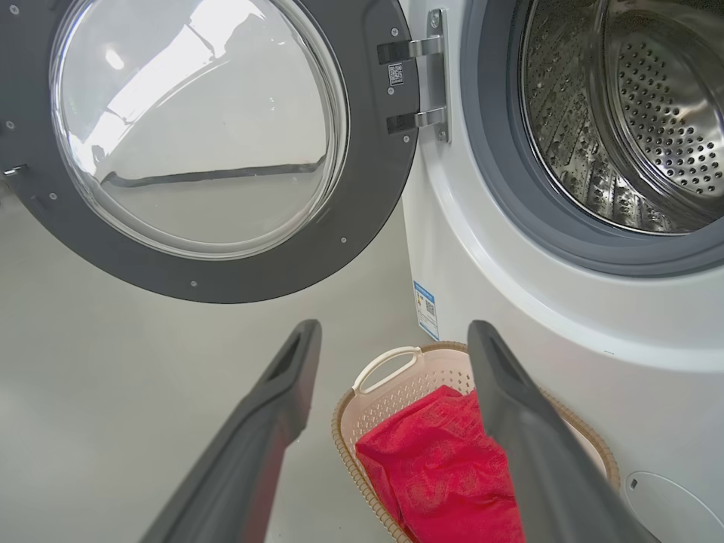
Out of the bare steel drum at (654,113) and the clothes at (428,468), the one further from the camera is the bare steel drum.
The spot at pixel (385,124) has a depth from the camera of 418mm.
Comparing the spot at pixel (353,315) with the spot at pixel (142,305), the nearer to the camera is the spot at pixel (353,315).
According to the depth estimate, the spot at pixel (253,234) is 447mm from the camera.
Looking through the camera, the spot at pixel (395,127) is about 423mm away.
